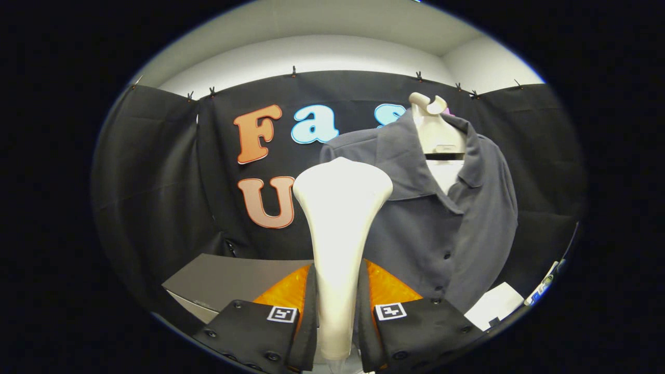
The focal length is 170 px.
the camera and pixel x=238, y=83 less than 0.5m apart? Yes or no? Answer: no
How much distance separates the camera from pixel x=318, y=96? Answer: Pixel x=318, y=96 sits about 0.912m away.
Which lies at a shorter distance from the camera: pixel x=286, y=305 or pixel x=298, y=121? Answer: Pixel x=286, y=305, I think.
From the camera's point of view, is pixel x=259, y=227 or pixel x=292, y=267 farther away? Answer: That would be pixel x=259, y=227.
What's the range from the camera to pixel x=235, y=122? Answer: Depth: 0.918m.
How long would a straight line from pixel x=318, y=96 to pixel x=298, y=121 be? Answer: Roughly 0.229m.
